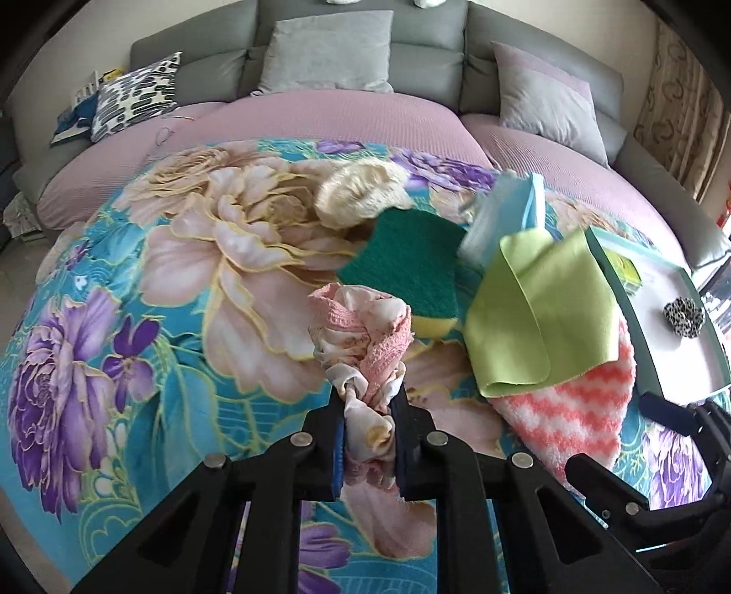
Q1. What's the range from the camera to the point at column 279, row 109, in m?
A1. 0.464 m.

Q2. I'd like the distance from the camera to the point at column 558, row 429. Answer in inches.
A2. 5.0 in.

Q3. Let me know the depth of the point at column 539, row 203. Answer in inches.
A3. 6.3 in.

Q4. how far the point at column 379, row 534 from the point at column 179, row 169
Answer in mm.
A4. 451 mm.

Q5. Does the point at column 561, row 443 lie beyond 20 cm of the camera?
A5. No.

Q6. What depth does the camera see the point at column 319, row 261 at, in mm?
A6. 210 mm.

